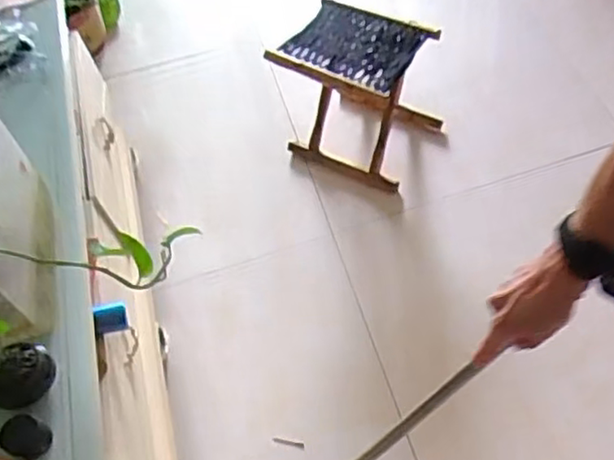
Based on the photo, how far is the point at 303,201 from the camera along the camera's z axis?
1659 millimetres

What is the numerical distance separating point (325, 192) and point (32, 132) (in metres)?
0.64

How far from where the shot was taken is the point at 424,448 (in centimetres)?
119.2

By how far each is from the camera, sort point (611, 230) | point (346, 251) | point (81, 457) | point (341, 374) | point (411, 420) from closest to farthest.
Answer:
point (611, 230) → point (411, 420) → point (81, 457) → point (341, 374) → point (346, 251)

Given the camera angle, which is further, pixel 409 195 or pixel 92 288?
pixel 409 195

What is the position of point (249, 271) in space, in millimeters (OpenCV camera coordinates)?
(-129, 98, 1571)

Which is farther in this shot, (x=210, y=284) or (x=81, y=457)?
(x=210, y=284)

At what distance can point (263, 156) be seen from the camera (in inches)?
71.79

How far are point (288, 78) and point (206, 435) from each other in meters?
1.18

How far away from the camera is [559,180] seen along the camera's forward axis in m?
1.52

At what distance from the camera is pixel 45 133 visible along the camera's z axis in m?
1.50

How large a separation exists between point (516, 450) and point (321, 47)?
0.99 m

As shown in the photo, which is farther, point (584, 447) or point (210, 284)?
point (210, 284)

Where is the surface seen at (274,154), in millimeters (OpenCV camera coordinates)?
(-81, -205, 1837)

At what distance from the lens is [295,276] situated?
61.14 inches

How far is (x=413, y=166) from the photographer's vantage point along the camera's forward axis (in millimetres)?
1673

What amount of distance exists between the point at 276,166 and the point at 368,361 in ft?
2.00

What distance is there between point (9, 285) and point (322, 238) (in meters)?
0.74

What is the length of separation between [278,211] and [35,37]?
24.72 inches

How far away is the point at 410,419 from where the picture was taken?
78.3 cm

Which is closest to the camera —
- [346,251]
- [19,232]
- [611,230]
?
[611,230]

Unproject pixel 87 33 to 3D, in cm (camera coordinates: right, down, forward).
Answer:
(-64.1, -58.5, 212.0)

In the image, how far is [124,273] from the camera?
103.5 centimetres
